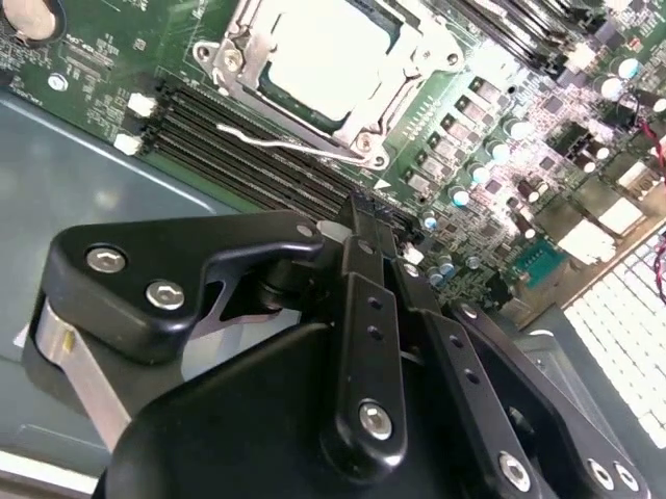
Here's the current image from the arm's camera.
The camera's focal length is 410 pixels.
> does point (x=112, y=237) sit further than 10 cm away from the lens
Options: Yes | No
No
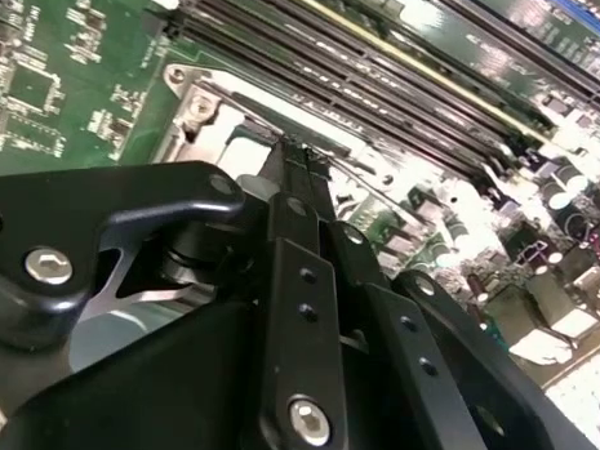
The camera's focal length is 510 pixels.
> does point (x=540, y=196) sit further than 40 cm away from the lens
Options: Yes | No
No
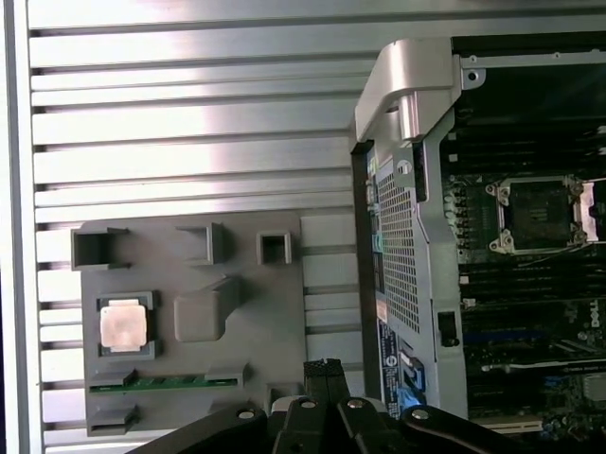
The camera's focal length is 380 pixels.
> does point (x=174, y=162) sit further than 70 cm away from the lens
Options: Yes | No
No
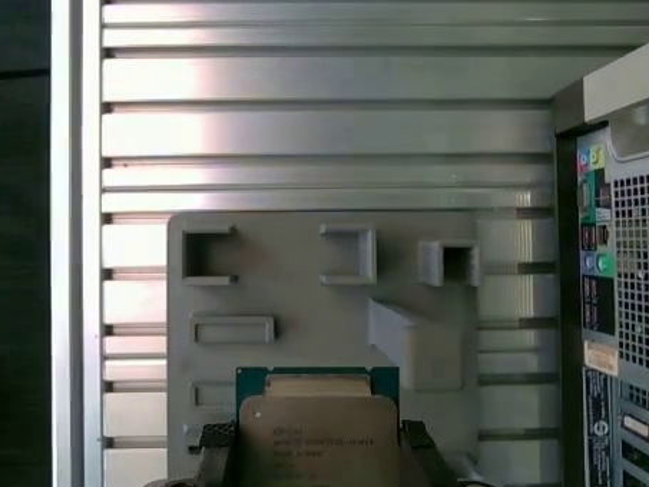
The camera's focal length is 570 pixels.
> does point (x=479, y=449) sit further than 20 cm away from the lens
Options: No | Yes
Yes
